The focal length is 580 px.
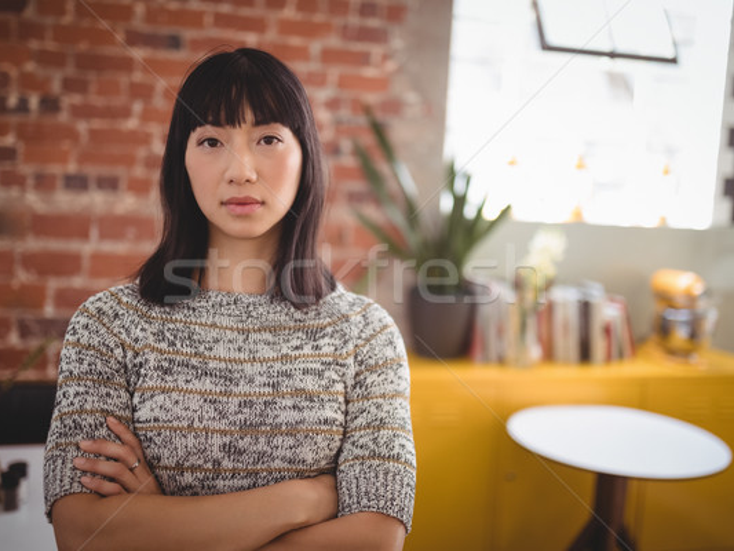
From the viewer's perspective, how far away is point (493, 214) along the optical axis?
8.45 feet

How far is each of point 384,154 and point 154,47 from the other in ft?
3.07

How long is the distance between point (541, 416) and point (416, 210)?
923mm

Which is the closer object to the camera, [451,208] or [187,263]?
[187,263]

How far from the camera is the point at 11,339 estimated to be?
2094mm

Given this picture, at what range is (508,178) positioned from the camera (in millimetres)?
2619

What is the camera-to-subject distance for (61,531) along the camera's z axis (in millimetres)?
889

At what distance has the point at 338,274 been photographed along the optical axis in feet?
7.68

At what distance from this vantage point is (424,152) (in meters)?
2.39

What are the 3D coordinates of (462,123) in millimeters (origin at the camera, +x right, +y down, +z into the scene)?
(415, -666, 2534)

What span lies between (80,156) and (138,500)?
158 cm

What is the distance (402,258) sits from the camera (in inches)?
87.0

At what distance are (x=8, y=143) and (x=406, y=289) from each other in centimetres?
157

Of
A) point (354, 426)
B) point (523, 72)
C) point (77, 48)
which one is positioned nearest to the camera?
point (354, 426)

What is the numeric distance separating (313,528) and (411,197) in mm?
1539

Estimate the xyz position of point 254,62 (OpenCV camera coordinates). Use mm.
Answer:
(-199, -375, 1012)

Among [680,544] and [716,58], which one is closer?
[680,544]

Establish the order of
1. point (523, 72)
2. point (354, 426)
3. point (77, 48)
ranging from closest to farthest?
point (354, 426), point (77, 48), point (523, 72)

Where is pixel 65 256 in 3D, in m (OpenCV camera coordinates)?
(-1.11, -0.07, 2.10)

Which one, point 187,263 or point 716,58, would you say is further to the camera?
point 716,58

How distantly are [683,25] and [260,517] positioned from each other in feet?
9.62

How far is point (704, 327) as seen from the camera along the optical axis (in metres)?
2.38

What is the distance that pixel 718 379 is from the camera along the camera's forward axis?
2294 mm
